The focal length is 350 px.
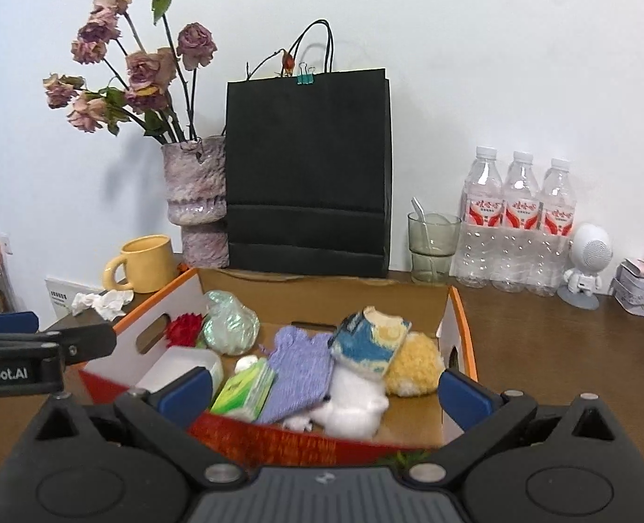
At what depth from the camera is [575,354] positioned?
13.67 inches

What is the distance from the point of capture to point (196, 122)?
0.642 meters

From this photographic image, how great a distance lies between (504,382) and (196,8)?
831 mm

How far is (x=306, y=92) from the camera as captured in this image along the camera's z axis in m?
0.465

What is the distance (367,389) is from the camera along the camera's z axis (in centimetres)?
25.9

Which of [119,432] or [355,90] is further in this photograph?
[355,90]

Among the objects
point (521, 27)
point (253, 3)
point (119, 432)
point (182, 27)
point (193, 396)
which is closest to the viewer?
point (119, 432)

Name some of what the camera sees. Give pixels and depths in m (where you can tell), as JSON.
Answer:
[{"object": "purple knit cloth", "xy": [300, 372], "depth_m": 0.269}, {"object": "orange-rimmed cardboard box", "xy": [459, 325], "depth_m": 0.310}, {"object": "white plush", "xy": [354, 407], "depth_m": 0.244}, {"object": "glass", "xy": [433, 245]}, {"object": "blue-and-yellow plush", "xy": [368, 341], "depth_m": 0.276}]

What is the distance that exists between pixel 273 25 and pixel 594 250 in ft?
2.190

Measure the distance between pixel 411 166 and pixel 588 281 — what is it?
1.195ft

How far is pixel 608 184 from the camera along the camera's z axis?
0.443 m

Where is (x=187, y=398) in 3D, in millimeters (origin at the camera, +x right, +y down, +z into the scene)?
(-45, 44, 102)

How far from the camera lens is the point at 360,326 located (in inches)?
11.27

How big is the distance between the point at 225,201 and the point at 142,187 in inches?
12.19

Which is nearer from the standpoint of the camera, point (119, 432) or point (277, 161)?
point (119, 432)

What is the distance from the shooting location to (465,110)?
49.5 centimetres

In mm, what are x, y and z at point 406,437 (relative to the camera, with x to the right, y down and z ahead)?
(71, 146, 260)

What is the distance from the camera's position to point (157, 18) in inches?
12.82
